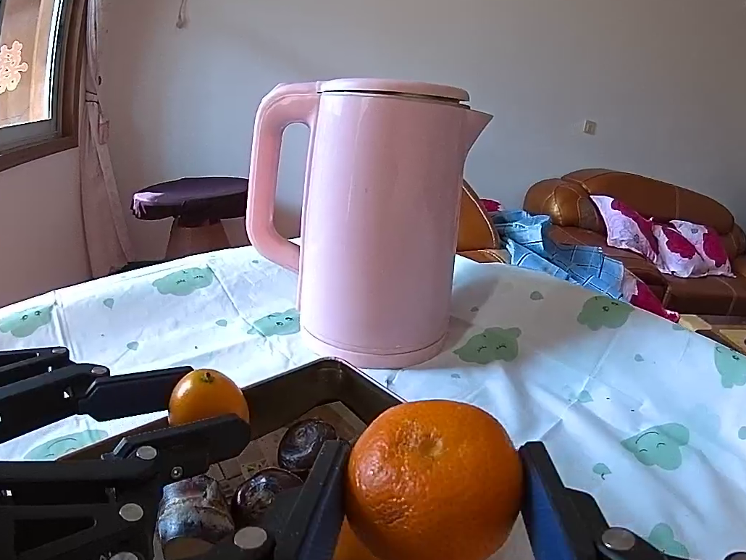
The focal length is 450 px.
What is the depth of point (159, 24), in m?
1.548
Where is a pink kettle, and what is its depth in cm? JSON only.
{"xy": [387, 144], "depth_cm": 29.5}
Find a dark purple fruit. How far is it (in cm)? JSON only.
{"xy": [302, 441], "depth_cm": 24.0}
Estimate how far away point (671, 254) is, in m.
2.269
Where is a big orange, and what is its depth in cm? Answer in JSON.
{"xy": [434, 471], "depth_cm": 9.7}
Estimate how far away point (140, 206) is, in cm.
154.9
